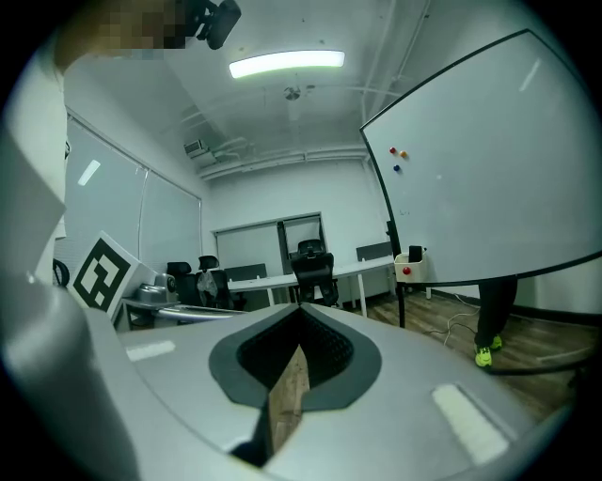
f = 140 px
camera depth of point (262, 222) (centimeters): 250.7
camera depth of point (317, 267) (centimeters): 170.4
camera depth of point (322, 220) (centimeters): 251.5
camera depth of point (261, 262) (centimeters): 249.6
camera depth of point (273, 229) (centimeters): 256.6
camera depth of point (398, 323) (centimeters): 145.5
